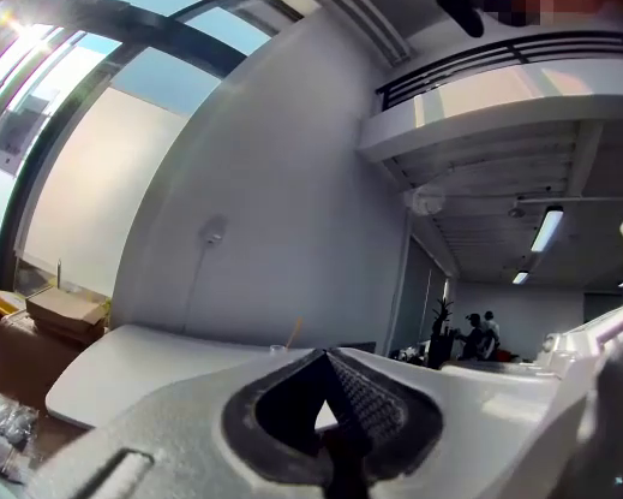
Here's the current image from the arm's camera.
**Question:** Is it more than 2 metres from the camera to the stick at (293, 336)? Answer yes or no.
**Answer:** no

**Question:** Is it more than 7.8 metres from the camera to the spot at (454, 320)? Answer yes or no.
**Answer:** no

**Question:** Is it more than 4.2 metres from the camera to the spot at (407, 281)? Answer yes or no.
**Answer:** no

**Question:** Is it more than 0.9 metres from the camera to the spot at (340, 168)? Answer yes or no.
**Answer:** yes

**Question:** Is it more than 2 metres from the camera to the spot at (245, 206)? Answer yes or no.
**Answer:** no

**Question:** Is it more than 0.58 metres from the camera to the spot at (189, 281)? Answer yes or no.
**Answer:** yes

